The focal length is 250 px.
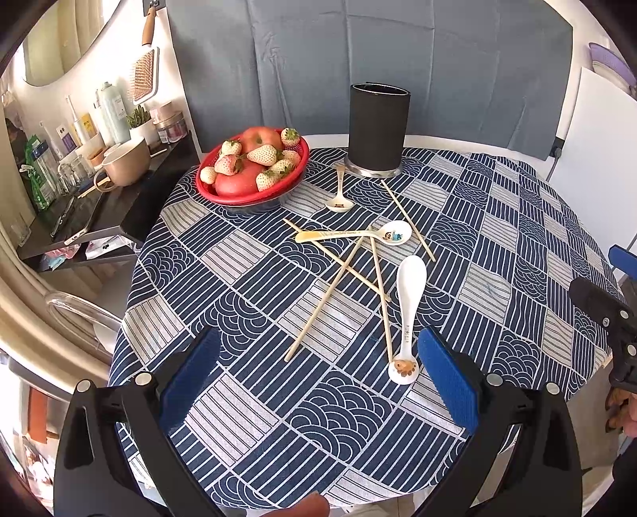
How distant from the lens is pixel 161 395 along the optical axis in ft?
0.190

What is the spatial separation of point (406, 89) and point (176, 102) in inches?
21.90

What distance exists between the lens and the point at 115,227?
0.282 meters

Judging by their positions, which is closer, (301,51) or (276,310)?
(276,310)

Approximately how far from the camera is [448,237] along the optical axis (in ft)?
1.077

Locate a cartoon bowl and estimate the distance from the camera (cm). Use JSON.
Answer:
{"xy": [392, 232], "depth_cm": 33.0}

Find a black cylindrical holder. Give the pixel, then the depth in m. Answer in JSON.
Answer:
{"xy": [378, 130], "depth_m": 0.366}

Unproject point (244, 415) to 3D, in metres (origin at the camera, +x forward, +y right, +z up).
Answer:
(0.189, -0.069, -0.148)

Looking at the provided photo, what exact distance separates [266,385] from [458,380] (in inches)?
7.44

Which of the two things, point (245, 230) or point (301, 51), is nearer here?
point (245, 230)

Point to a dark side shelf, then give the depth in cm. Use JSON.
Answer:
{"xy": [123, 206], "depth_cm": 31.0}

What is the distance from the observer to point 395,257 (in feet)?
1.008

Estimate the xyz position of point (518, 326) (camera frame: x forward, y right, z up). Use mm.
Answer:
(225, 257, -87)

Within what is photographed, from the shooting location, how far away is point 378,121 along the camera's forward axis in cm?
35.3

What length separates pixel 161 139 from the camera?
1.468ft

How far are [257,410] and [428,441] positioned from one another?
0.165 m

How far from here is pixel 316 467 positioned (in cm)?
15.7

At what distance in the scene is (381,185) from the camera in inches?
16.32

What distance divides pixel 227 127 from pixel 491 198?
0.620 m

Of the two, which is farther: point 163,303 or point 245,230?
point 245,230
